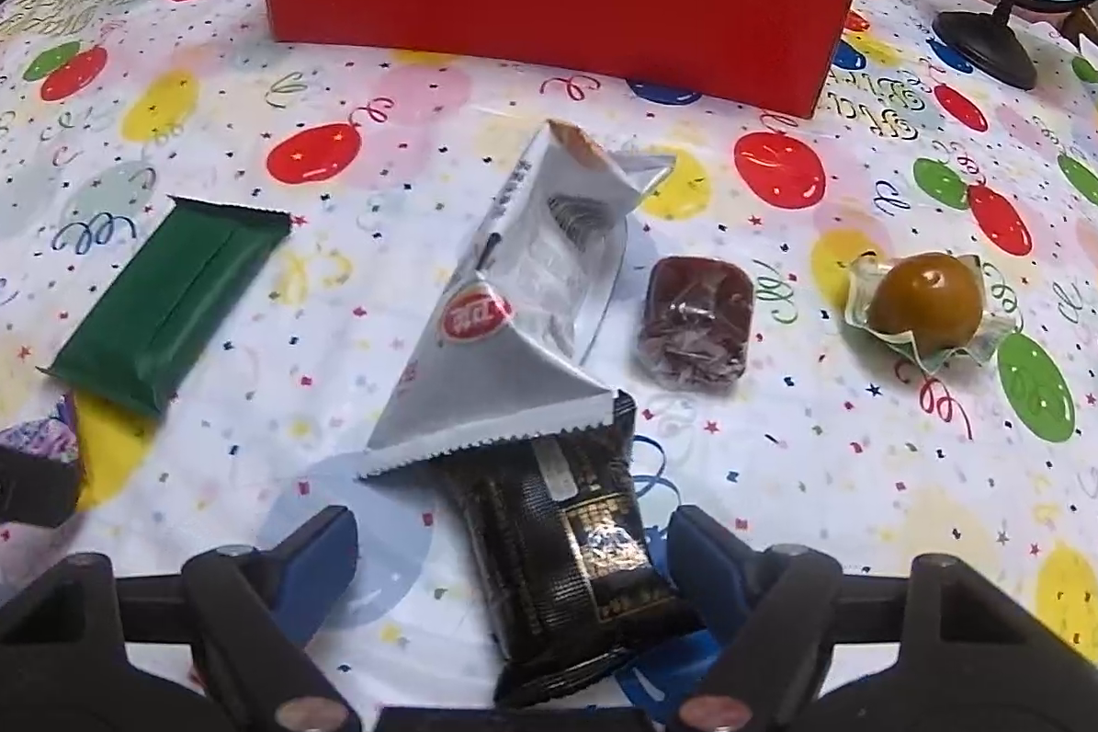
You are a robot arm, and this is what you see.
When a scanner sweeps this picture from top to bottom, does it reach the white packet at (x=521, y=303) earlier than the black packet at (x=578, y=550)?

Yes

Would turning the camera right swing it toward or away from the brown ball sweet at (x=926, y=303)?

Toward

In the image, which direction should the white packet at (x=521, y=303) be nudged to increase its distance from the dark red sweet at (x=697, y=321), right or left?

Left

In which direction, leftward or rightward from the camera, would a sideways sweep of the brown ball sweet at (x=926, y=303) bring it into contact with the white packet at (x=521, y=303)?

Leftward

